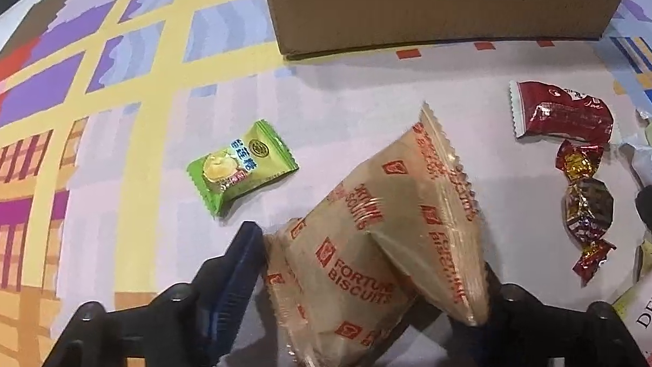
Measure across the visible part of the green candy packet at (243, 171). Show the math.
True size ≈ 2.3 cm
Edges: (228, 145), (255, 190)
Size in the image = sqrt((255 - 228)^2 + (190 - 145)^2) = 52 px
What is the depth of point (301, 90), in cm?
17.0
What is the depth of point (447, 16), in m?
0.167
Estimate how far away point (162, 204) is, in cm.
13.8
